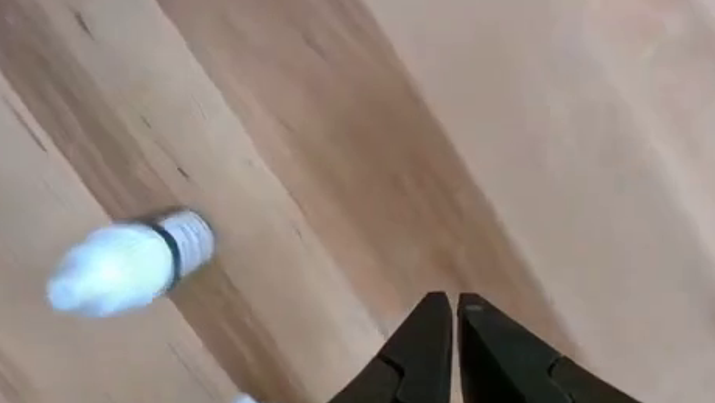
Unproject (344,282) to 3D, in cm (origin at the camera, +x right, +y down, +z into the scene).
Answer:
(-0.3, 2.2, 13.9)

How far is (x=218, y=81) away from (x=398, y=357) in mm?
92

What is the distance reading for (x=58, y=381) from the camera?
0.492ft

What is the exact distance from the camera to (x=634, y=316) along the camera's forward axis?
13.2 cm

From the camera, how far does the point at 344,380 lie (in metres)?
0.142

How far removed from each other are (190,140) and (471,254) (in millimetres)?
81

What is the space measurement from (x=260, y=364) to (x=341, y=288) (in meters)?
0.032

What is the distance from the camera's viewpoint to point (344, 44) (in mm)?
131

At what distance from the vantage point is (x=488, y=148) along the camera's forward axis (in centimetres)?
13.1

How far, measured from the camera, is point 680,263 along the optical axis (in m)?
0.129

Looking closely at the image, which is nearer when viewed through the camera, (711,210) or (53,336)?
(711,210)

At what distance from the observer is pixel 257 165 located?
0.137 metres

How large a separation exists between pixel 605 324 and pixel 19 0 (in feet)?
0.576

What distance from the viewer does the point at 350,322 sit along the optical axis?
14.0cm

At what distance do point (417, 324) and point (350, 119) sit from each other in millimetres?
65

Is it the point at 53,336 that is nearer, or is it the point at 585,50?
the point at 585,50

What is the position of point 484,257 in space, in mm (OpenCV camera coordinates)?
(35, 15, 135)

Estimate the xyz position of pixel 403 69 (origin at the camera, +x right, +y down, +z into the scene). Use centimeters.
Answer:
(1.2, -3.4, 13.0)

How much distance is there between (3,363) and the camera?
15.0cm

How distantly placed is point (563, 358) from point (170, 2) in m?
0.123
